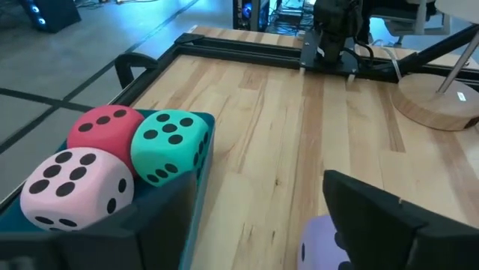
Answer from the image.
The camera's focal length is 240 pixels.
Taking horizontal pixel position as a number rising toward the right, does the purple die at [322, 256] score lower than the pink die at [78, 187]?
no
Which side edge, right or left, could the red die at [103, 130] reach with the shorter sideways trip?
left
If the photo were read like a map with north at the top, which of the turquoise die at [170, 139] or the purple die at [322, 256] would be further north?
the turquoise die
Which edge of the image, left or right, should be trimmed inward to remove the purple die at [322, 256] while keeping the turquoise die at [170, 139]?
right
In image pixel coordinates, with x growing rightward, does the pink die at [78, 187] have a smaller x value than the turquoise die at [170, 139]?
yes
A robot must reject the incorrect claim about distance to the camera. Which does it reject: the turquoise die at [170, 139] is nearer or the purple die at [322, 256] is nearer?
the turquoise die is nearer
